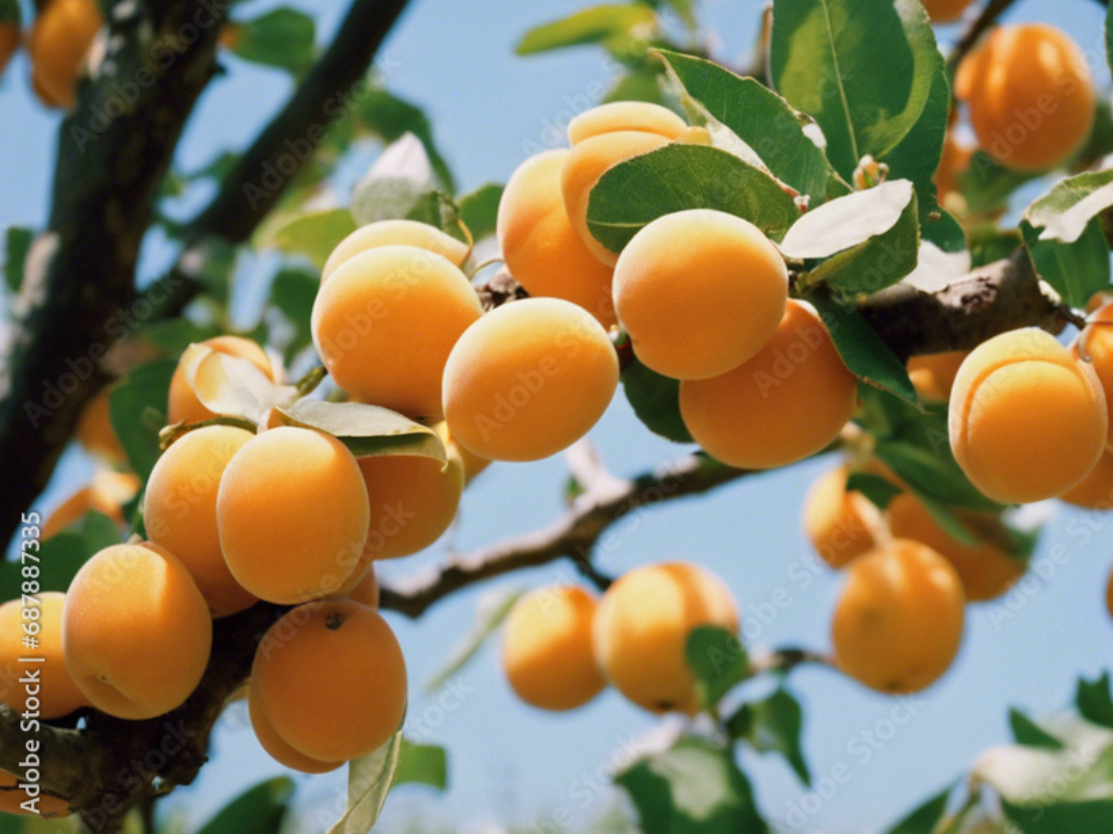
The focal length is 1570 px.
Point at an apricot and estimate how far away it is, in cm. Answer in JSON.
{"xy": [197, 511], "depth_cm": 38.5}
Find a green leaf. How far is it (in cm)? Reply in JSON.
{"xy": [851, 46], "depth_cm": 44.5}
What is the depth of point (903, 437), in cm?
58.2
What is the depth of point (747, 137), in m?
0.411
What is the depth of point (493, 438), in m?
0.370
